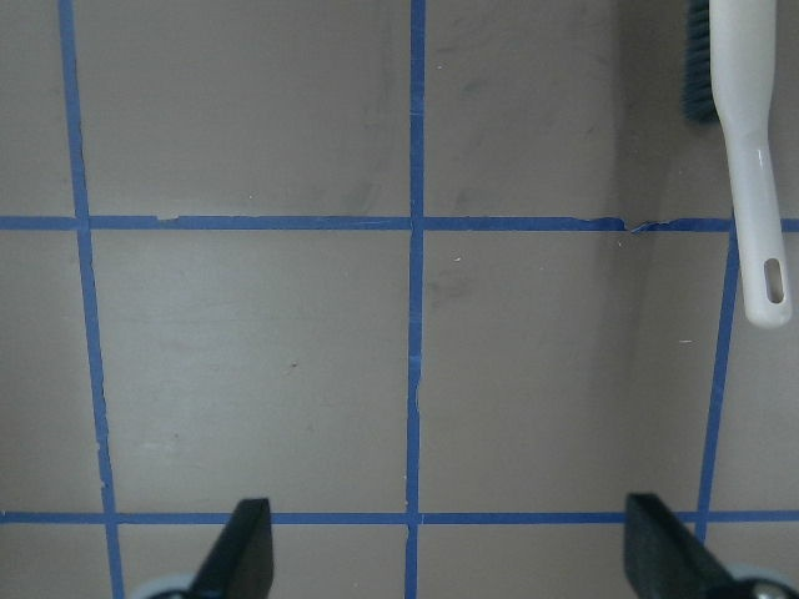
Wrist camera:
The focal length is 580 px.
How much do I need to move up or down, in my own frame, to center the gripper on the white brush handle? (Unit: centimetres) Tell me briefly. Go 20.8 cm up.
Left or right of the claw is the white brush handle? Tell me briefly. For the white brush handle, it's right.
